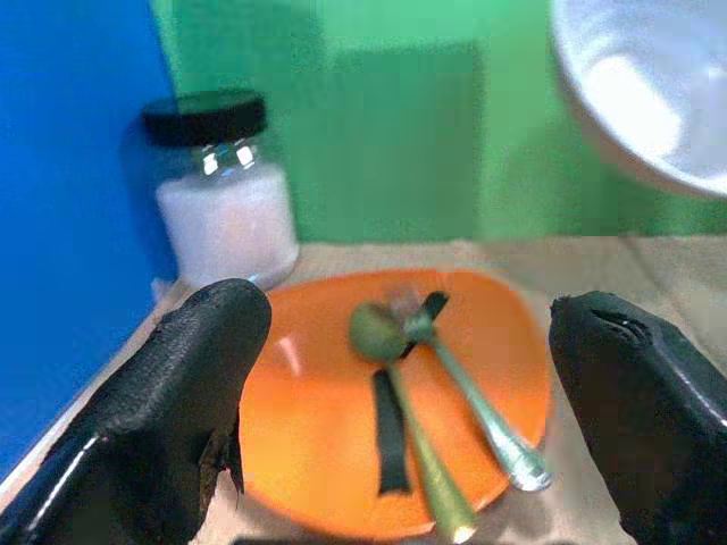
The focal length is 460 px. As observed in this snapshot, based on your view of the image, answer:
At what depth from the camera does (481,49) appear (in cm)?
37.4

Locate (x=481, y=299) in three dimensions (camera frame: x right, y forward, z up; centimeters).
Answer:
(8.8, 35.7, -2.1)

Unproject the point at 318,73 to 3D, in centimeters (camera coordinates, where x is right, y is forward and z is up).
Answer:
(-4.2, 39.7, 17.2)

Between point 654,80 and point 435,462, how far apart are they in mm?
253

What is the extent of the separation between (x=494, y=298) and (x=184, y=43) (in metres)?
0.338

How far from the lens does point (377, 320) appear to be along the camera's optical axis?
0.323 metres

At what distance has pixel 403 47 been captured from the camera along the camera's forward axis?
0.380 metres

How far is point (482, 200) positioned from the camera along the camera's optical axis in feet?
1.439

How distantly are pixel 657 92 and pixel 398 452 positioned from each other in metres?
0.255

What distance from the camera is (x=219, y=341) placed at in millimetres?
75

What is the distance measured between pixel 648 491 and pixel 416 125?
0.378m

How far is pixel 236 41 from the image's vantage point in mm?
392

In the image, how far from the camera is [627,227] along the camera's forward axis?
43.8 cm

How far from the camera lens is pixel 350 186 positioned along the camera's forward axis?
0.445m

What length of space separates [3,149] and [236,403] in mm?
254

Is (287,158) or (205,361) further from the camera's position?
(287,158)

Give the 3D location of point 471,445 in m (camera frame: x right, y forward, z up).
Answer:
(0.055, 0.243, -0.091)

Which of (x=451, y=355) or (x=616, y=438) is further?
(x=451, y=355)

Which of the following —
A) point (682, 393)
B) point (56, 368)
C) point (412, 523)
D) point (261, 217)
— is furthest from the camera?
point (261, 217)

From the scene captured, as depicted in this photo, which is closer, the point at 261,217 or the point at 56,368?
the point at 56,368

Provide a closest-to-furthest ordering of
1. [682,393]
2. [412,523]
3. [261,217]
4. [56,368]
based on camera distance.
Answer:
[682,393]
[412,523]
[56,368]
[261,217]

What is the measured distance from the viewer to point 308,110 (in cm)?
41.3

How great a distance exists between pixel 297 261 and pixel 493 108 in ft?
0.738
